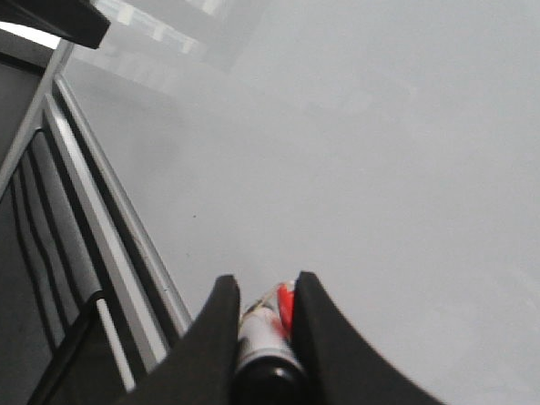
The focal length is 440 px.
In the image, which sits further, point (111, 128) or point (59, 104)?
point (59, 104)

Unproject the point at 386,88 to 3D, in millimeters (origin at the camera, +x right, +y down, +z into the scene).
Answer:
(77, -76, 295)

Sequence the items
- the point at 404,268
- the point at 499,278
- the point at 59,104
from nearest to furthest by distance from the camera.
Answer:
the point at 499,278 → the point at 404,268 → the point at 59,104

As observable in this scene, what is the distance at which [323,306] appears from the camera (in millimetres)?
94

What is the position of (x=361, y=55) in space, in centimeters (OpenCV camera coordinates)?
(6.5, -10.4, 31.3)

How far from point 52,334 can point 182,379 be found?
579 mm

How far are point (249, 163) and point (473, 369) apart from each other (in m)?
0.22

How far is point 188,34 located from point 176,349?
1.541 ft

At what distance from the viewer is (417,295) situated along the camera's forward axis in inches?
10.18

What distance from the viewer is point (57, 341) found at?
556mm

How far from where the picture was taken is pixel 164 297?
419mm

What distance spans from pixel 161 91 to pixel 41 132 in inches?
14.97

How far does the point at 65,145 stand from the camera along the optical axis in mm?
673

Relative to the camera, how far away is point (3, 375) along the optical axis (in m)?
0.66

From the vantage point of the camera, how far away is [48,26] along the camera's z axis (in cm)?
27.8

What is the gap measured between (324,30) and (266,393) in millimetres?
314

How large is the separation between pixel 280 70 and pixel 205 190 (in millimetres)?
129

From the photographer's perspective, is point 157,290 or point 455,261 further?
point 157,290

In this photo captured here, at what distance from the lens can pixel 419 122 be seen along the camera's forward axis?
0.900ft

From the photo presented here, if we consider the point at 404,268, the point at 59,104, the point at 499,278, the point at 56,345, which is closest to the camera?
the point at 499,278

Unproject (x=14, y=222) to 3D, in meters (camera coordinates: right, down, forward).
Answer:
(-0.430, 0.033, 0.756)

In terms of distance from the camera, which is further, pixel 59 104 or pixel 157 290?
pixel 59 104

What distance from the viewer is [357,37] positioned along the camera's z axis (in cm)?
31.9
